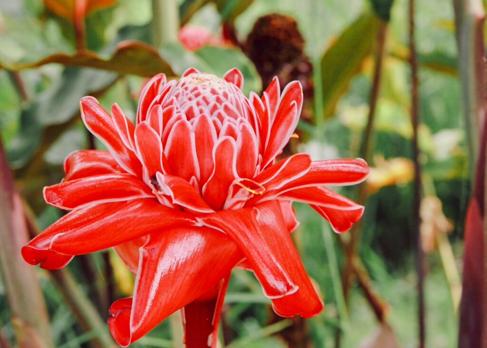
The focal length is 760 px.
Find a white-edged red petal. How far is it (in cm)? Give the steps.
Position in the image: (119, 226)
Opposite edges: (49, 245), (189, 215)
Size in pixels = √((189 - 49)² + (245 - 215)²) = 143 px
Real size ≈ 6.2 cm
Distance from the camera = focal length × real size / size in pixels = 760 × 6.2 / 143 = 33.0 cm
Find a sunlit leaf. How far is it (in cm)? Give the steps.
Position in the image: (346, 59)
Opposite edges: (324, 114), (369, 13)
Size in pixels = √((369 - 324)² + (114 - 13)²) = 111 px
Real size ≈ 8.7 cm
Distance from the camera = focal length × real size / size in pixels = 760 × 8.7 / 111 = 59.6 cm
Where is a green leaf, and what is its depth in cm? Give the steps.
Position in the image: (55, 110)
Opposite edges: (8, 157), (96, 69)
Size in pixels = √((96 - 8)² + (157 - 69)²) = 124 px
Real size ≈ 8.8 cm
Distance from the camera = focal length × real size / size in pixels = 760 × 8.8 / 124 = 53.9 cm
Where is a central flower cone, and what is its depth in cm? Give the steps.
Position in the image: (195, 200)
Opposite edges: (24, 246), (363, 161)
Size in pixels = √((363 - 24)² + (246 - 161)²) = 349 px
Real size ≈ 15.5 cm
Distance from the camera = focal length × real size / size in pixels = 760 × 15.5 / 349 = 33.8 cm
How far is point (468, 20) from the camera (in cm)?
40.7
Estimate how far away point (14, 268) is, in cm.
41.4
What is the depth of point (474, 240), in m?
0.38
